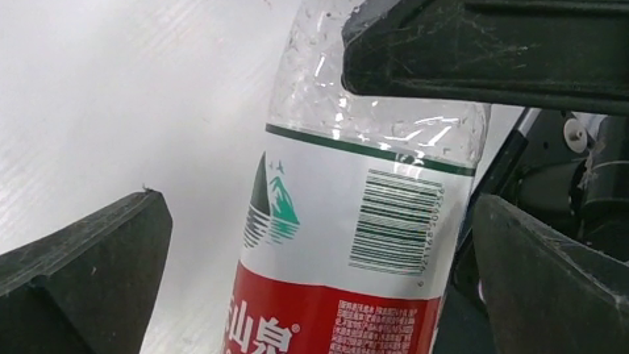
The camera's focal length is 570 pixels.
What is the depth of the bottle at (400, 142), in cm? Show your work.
Real size ≈ 5.7 cm
Edges: (269, 115), (477, 159)
Size in the image = √((477 - 269)² + (159 - 115)²) = 213 px
Distance = focal length × real size / size in the image = 570 × 5.7 / 213 = 15.3 cm
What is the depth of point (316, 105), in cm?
14.6
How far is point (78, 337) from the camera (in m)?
0.099
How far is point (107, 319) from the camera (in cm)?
11.1
